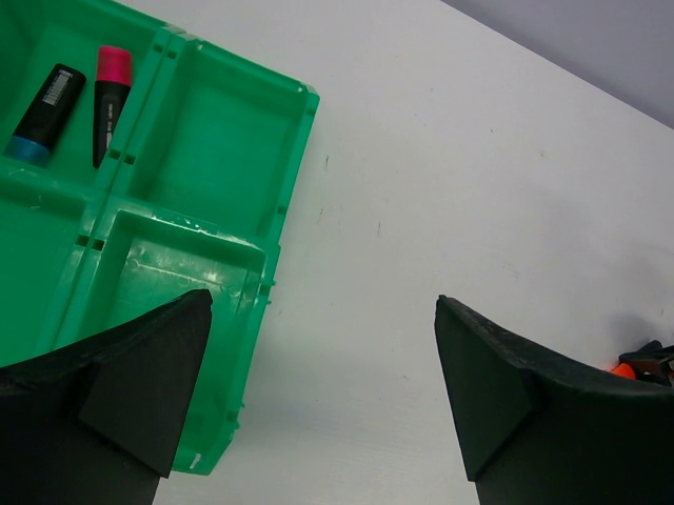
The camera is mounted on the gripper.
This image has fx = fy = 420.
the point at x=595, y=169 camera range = 56.1 cm
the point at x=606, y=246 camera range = 54.4 cm
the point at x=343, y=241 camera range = 41.5 cm
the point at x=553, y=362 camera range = 8.5 cm
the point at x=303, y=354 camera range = 38.3 cm
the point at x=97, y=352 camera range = 8.8 cm
